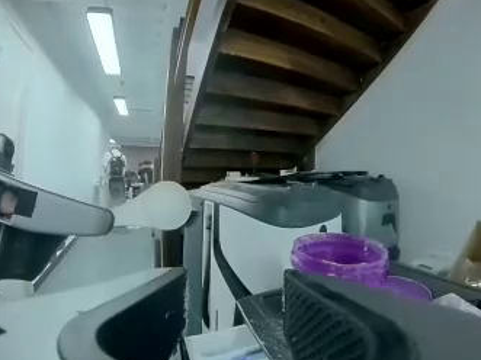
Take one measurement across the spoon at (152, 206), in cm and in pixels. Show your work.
Actual size: about 4.2 cm
Edges: (152, 185), (152, 228)
Size in the image = 228 - 185 = 43 px
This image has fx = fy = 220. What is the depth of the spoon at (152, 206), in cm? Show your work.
Depth = focal length * actual size / size in the image = 220 * 4.2 / 43 = 21.5 cm
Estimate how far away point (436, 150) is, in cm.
106.4
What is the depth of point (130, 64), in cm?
278.3
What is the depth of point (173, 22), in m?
1.675
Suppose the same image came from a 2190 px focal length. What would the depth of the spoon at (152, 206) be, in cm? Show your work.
Depth = focal length * actual size / size in the image = 2190 * 4.2 / 43 = 213.9 cm
